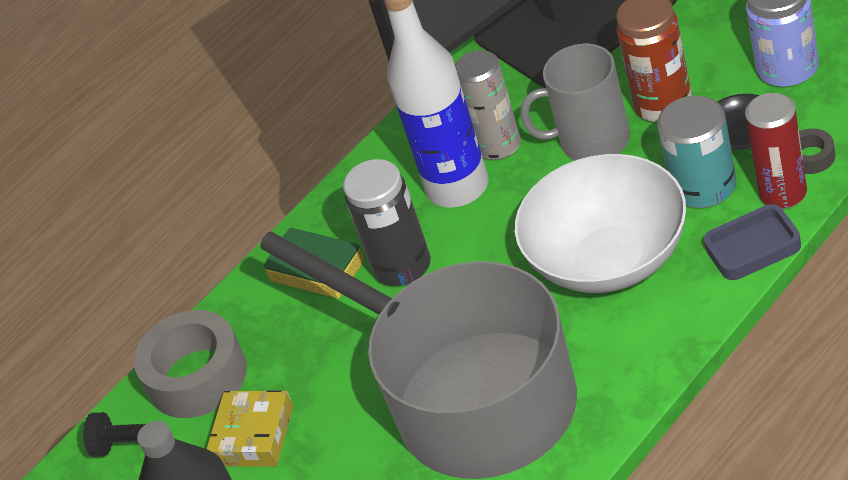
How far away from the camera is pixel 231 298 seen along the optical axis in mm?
2384

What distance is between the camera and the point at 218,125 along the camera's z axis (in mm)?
3953

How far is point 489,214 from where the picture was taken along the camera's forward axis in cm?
237.8

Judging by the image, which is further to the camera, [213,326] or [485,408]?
[213,326]

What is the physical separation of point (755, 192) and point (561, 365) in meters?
0.360

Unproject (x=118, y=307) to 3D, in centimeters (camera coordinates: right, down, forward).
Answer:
(-54.4, 12.0, 368.3)

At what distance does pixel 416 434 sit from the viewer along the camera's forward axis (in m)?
2.104

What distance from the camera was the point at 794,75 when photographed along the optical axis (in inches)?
93.95

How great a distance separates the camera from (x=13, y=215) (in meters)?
3.916

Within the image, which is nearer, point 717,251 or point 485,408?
point 485,408

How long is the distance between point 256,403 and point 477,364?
242mm

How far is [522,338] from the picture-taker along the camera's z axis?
223.5cm

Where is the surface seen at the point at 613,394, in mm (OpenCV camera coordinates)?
(198, 161, 2159)

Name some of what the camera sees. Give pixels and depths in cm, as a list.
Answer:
- jar (652, 55): 233.2 cm

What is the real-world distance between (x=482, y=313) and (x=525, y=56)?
0.435m

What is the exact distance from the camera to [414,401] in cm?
221.0

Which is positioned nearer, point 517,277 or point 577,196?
point 517,277

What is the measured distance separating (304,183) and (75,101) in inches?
23.35
